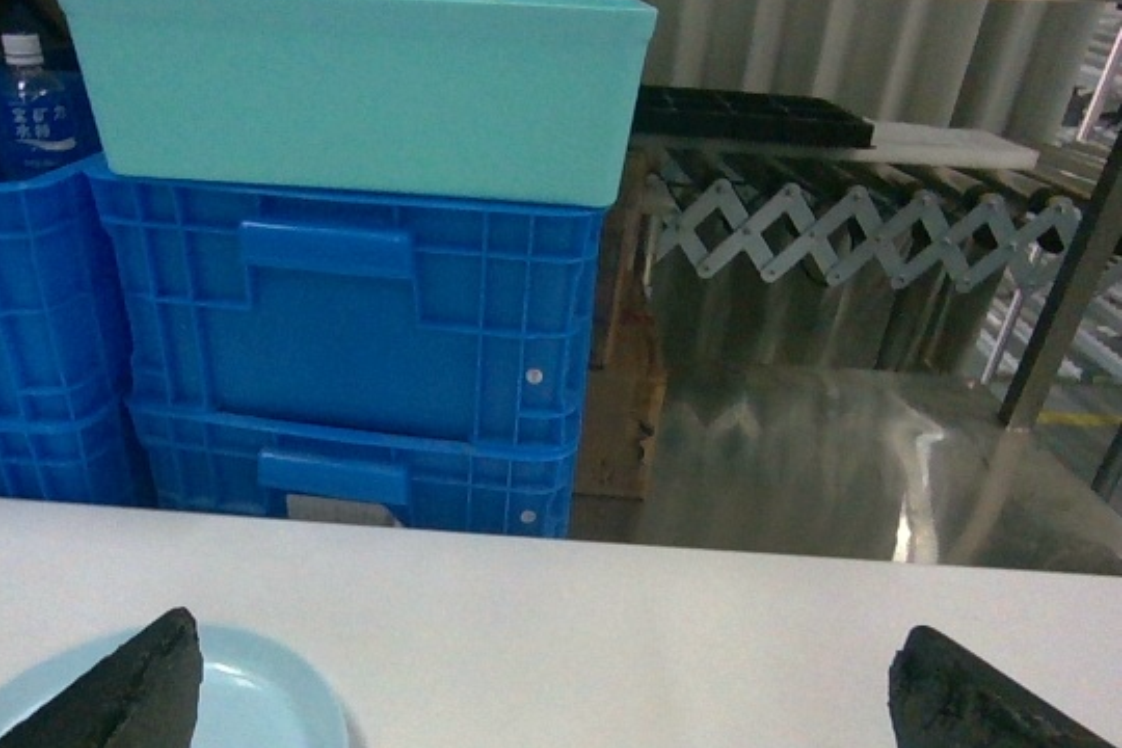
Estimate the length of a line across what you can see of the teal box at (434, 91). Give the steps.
Physical size: about 30.0 cm
Edges: (85, 70), (632, 103)
Size in the image = sqrt((632 - 85)^2 + (103 - 70)^2) = 548 px
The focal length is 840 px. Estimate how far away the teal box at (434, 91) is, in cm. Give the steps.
Depth = focal length * physical size / size in the image = 840 * 30.0 / 548 = 46.0 cm
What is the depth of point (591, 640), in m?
0.47
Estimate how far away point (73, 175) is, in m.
0.50
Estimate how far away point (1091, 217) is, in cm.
113.5
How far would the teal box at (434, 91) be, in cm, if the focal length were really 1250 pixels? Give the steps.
Depth = focal length * physical size / size in the image = 1250 * 30.0 / 548 = 68.4 cm
